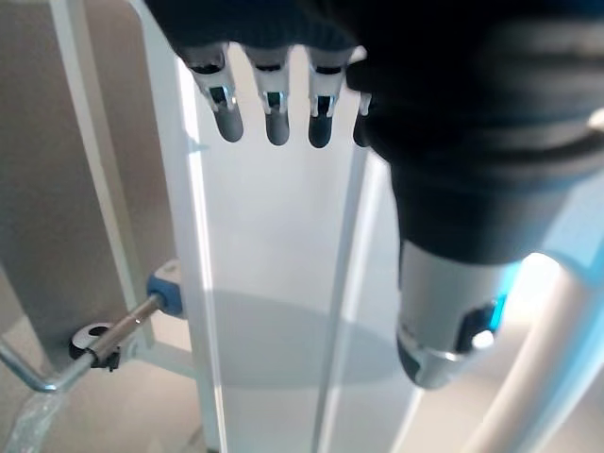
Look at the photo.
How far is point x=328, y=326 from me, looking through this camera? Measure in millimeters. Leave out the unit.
245
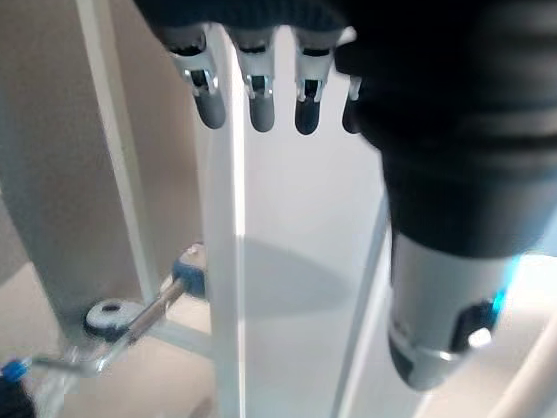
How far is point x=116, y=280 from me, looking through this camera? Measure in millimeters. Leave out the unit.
728
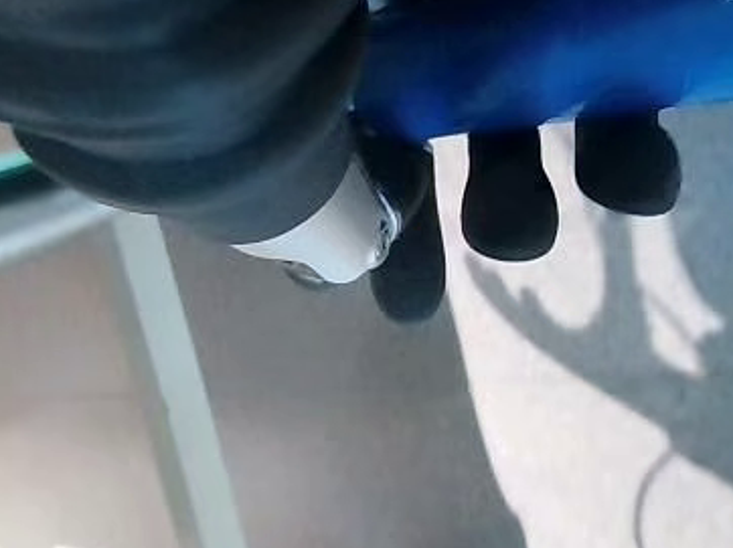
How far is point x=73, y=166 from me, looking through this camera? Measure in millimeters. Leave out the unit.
67
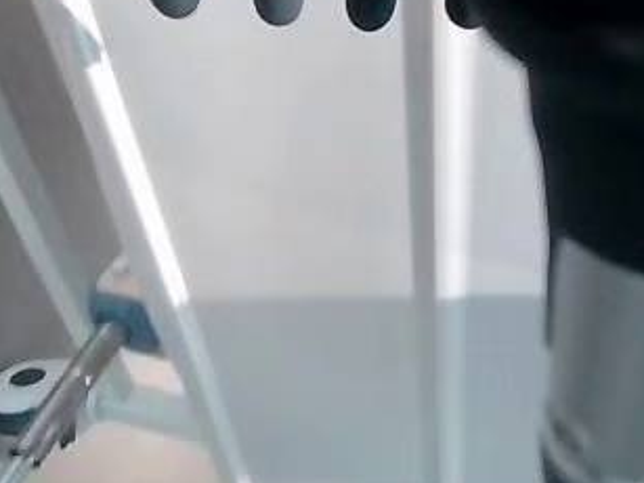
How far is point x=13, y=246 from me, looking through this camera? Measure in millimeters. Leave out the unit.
780
